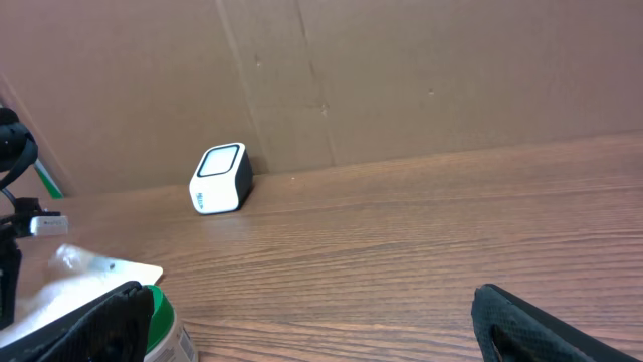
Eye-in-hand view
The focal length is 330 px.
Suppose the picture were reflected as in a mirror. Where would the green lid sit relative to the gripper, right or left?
right
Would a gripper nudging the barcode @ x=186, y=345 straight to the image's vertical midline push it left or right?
right
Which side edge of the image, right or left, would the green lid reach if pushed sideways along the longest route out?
right
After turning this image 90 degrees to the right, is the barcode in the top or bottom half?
top
